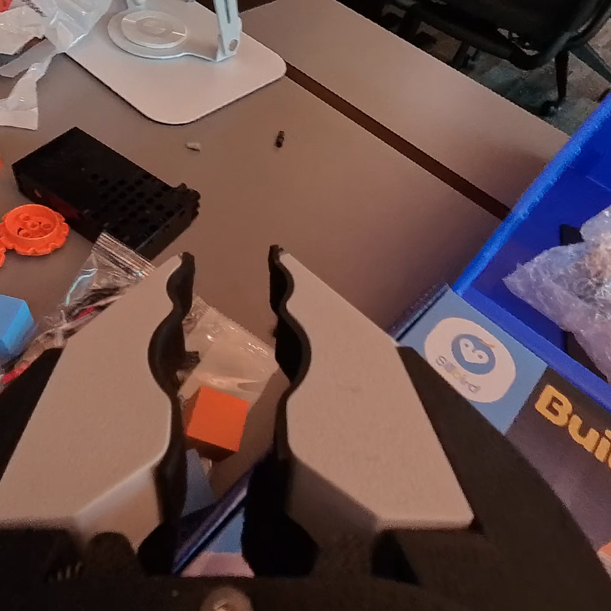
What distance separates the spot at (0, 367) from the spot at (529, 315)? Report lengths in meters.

0.340

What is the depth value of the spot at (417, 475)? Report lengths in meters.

0.073

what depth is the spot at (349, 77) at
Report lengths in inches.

18.3

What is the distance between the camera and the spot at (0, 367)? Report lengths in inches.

8.6

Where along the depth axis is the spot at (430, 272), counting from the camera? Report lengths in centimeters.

34.8

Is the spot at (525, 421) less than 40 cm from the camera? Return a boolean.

true

